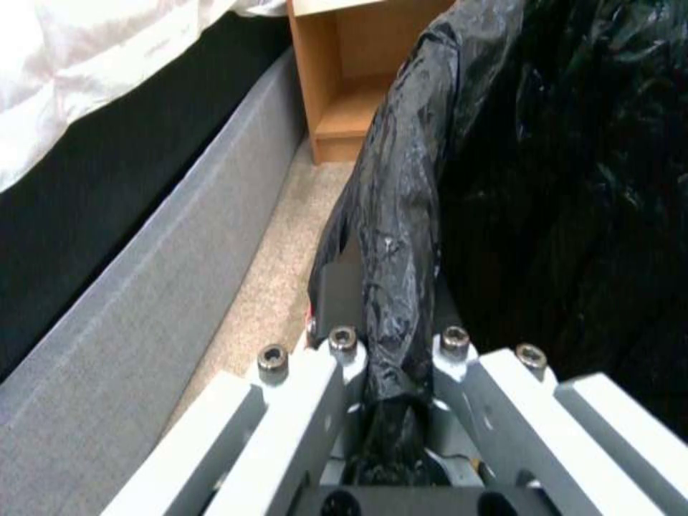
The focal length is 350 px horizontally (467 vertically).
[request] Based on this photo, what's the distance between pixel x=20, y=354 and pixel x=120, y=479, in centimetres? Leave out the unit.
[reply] 16.5
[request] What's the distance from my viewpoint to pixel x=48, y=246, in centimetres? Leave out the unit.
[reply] 39.6
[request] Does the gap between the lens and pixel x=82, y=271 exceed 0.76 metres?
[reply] no
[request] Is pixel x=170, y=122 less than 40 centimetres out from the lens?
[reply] no
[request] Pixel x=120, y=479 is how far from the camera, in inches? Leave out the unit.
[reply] 17.6
